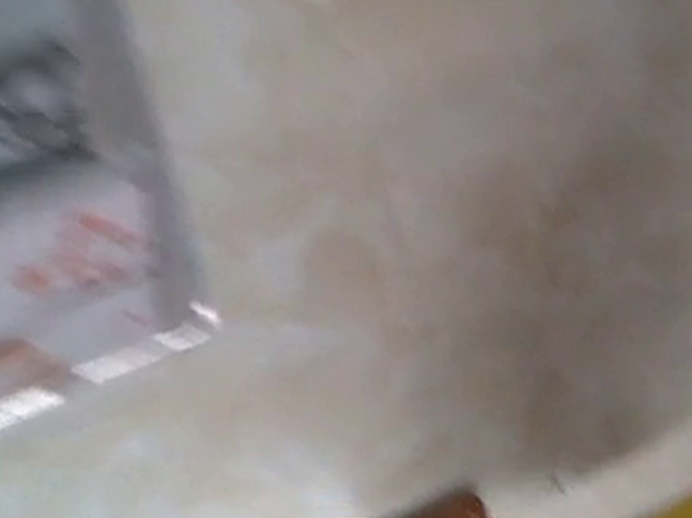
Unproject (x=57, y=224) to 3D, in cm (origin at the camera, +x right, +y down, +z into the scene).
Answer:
(-4.6, -0.6, 16.1)

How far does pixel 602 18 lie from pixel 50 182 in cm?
15.9

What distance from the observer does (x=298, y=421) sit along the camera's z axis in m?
0.228

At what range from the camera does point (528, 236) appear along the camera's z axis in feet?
0.819

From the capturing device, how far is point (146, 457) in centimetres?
21.5

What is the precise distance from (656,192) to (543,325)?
0.170 ft

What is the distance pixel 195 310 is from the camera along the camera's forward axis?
8.51 inches

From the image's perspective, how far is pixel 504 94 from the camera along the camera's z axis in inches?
9.58

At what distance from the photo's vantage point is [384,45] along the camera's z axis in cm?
22.9

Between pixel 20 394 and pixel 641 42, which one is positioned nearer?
pixel 20 394

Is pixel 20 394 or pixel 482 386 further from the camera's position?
pixel 482 386

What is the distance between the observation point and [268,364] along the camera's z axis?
0.736ft

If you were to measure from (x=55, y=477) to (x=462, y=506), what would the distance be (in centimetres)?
9.9

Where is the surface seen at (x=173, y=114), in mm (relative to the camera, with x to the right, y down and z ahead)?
(-37, -31, 211)

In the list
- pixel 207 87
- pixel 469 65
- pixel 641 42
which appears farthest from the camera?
pixel 641 42

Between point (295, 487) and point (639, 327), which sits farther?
point (639, 327)

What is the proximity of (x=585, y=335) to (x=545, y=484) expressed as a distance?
0.042m

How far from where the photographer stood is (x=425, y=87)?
0.769 ft

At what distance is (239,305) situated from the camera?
8.68 inches

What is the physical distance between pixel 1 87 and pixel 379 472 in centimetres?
13.0

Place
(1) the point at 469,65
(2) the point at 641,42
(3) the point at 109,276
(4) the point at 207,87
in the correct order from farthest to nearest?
(2) the point at 641,42 → (1) the point at 469,65 → (4) the point at 207,87 → (3) the point at 109,276

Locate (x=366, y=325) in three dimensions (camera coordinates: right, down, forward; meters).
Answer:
(0.005, 0.016, 0.233)

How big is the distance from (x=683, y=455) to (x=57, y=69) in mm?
207
